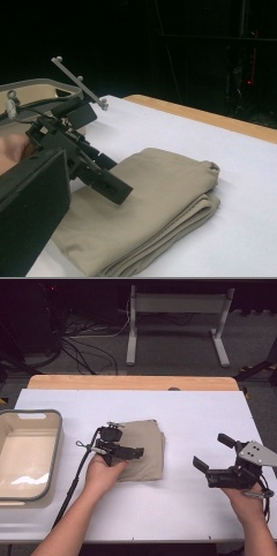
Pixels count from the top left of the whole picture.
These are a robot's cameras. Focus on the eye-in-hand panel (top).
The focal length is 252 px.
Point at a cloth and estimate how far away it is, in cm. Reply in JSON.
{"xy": [162, 202], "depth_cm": 27.9}
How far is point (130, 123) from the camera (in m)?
0.548
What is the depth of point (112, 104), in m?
0.663
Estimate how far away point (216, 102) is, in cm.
197.8
